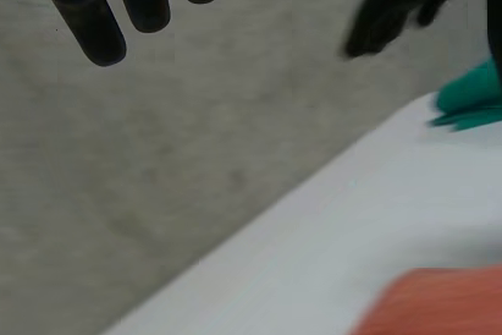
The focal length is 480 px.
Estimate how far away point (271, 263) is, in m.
0.57
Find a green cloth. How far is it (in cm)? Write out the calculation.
Pixel: (472, 102)
Edge pixels: (458, 78), (473, 127)
Apparent span = sqrt((473 - 458)^2 + (127 - 78)^2) = 51 px
Physical span: about 7.1 cm
Depth = focal length * physical span / apparent span = 480 * 7.1 / 51 = 66.8 cm
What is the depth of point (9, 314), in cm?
59.5
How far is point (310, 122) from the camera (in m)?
0.85
